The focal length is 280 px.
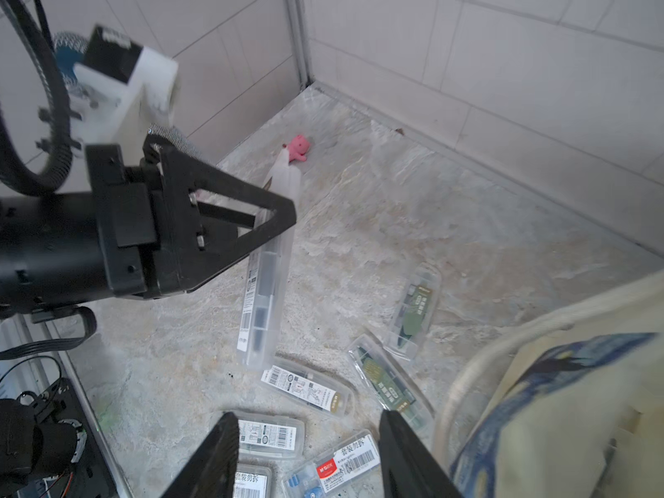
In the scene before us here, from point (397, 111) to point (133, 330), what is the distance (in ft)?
2.058

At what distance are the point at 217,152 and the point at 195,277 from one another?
23.53 inches

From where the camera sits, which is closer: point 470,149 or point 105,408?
point 105,408

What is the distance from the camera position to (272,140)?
2.042 feet

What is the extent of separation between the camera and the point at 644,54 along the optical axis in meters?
0.328

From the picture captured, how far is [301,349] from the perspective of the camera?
1.359 ft

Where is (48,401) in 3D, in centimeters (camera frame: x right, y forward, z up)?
(-43.5, 38.3, -21.8)

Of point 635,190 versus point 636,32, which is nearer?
point 636,32

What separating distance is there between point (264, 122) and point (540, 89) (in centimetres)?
54.6

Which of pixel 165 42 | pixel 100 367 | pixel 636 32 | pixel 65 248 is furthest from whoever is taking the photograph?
pixel 165 42

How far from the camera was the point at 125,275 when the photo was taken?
4.92 inches

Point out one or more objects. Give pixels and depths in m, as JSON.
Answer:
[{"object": "small pink toy", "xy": [297, 148], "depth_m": 0.565}]

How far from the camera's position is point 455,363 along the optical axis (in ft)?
1.271

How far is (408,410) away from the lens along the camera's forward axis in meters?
0.365

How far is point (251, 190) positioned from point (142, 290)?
80 mm

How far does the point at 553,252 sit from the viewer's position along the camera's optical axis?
0.452 m

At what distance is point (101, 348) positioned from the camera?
44.2 centimetres

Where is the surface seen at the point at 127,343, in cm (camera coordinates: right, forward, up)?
(-34.9, 44.2, -15.1)
